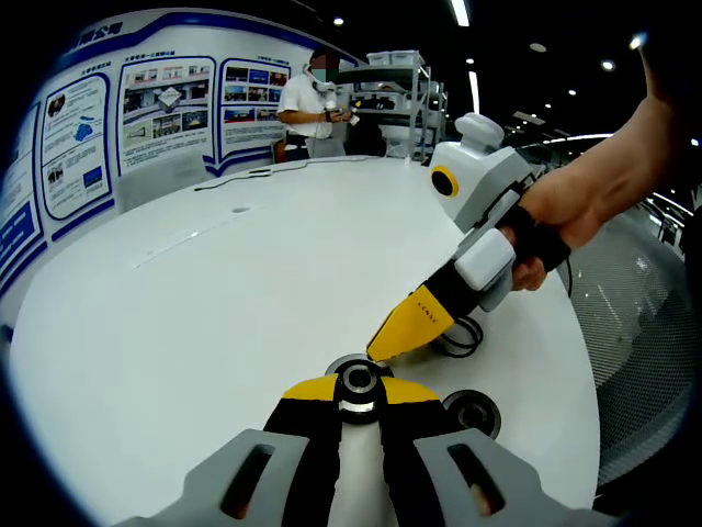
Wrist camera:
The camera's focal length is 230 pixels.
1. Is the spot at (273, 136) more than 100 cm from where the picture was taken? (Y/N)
Y
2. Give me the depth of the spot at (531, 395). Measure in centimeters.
About 12.0 cm.
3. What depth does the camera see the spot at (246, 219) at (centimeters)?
It's roughly 39.1 cm from the lens.
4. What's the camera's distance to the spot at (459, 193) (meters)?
Somewhere near 0.159 m.
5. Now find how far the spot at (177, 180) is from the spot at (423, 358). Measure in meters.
The distance is about 1.116 m.
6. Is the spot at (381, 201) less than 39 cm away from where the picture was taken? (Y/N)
N
